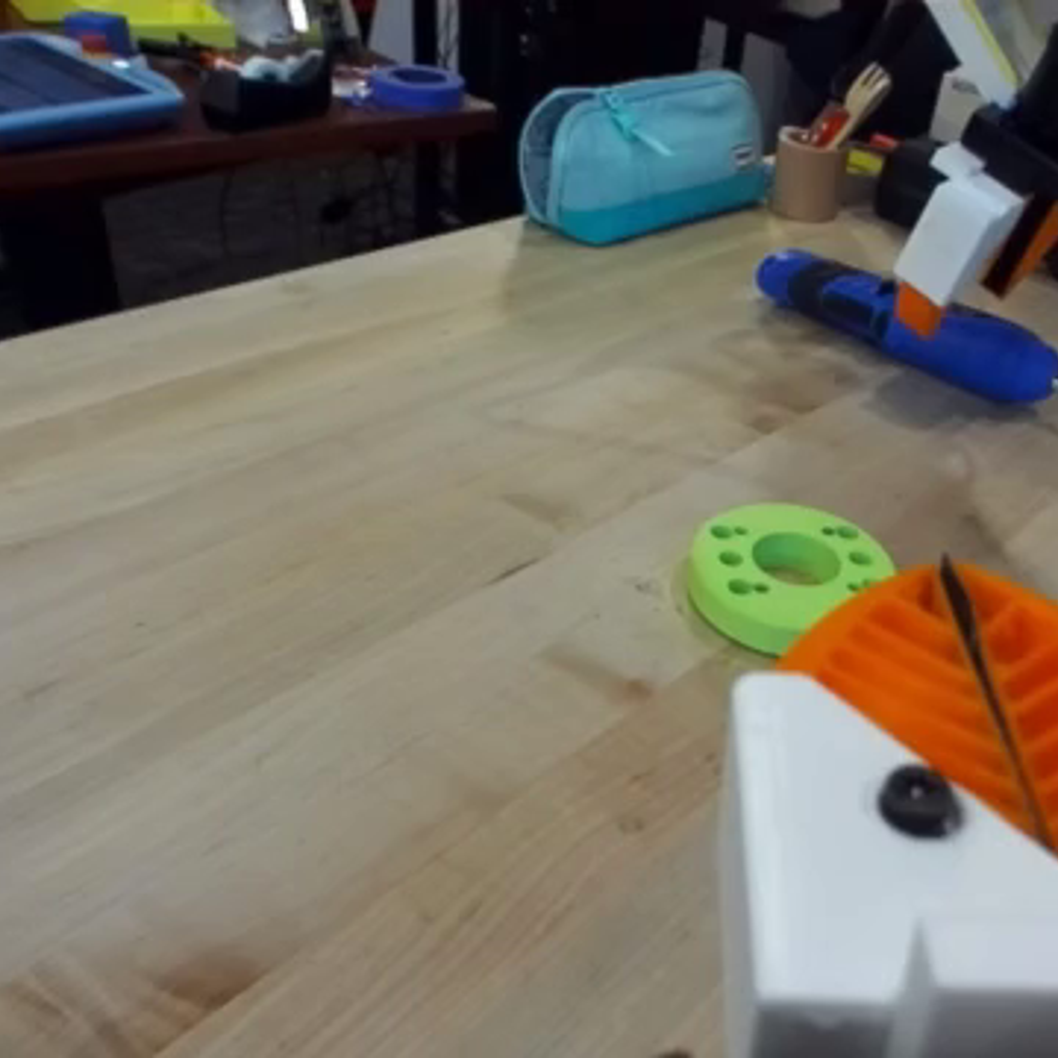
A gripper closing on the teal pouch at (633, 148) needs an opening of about 10 centimetres.
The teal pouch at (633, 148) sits 73 centimetres from the camera.
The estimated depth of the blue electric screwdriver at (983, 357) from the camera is 61 centimetres.
